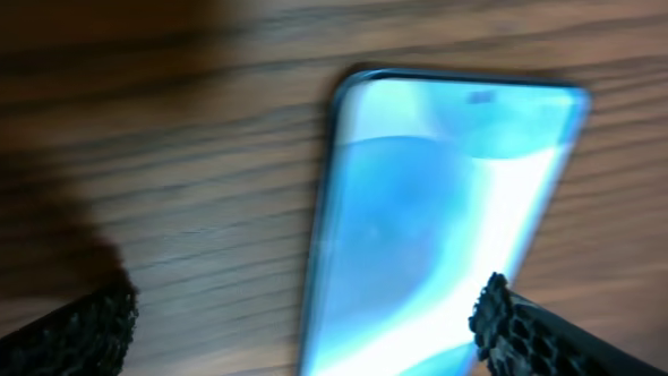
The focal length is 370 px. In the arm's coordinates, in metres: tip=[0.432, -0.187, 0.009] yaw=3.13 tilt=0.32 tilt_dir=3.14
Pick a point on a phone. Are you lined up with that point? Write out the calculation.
Phone: pixel (451, 142)
Spot straight below the gripper: (290, 265)
Gap right in the image ≈ 0.043 m
Gap up in the image ≈ 0.036 m
Image right, in the arm's axes = (cos(yaw), sin(yaw)) = (cos(3.13), sin(3.13)) = (-1.000, 0.012)
Image up, in the arm's axes = (-sin(yaw), cos(yaw)) = (-0.012, -1.000)
Move = gap right * image right + gap up * image up = 0.043 * (-1.000, 0.012) + 0.036 * (-0.012, -1.000) = (-0.043, -0.035) m
New position = tip + move = (0.432, -0.187) + (-0.043, -0.035) = (0.389, -0.222) m
Length of the move = sqrt((-0.043)^2 + (-0.035)^2) = 0.055 m
Lined up (within 0.02 m)? 0.055 >= 0.02, so no
